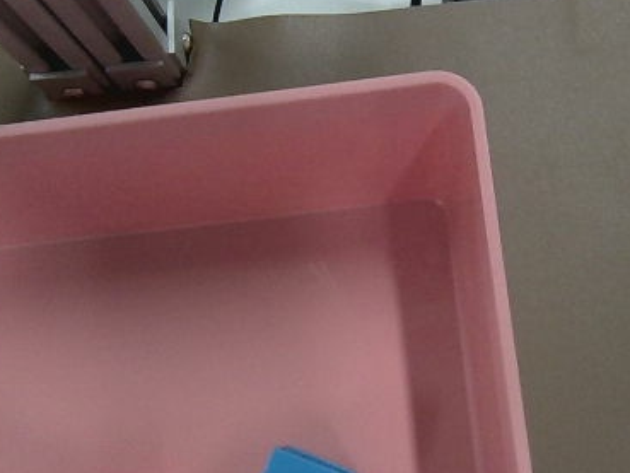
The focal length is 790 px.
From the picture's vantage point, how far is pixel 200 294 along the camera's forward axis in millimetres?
345

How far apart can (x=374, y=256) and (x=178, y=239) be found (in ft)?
0.285

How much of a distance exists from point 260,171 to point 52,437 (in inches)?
5.70

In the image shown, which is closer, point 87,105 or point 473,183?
point 473,183

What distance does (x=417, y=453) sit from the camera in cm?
31.4

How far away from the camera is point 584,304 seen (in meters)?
0.319

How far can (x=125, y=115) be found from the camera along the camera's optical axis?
0.258 meters

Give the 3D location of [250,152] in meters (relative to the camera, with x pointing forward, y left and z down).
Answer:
(0.284, 0.023, -0.030)

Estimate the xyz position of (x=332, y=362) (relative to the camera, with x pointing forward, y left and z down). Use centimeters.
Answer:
(32.8, -0.7, 5.3)

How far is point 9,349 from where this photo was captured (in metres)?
0.351

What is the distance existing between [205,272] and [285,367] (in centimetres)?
5.5

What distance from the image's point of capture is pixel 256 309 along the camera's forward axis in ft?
1.113

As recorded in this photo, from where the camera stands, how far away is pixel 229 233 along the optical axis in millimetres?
350

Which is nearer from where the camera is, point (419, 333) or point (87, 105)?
point (419, 333)

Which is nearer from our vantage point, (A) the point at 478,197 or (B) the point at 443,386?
(A) the point at 478,197

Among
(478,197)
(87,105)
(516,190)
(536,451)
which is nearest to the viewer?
(478,197)

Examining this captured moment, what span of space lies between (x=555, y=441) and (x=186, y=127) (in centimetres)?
18.6

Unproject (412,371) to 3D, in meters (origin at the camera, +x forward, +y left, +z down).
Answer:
(0.322, -0.040, 0.056)

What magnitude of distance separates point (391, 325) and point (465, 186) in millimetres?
83

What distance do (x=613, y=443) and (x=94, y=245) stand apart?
0.772 ft

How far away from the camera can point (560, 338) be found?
317 mm

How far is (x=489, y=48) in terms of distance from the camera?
0.356 meters

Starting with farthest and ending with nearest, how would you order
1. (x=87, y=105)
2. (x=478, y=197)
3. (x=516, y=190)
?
(x=87, y=105)
(x=516, y=190)
(x=478, y=197)
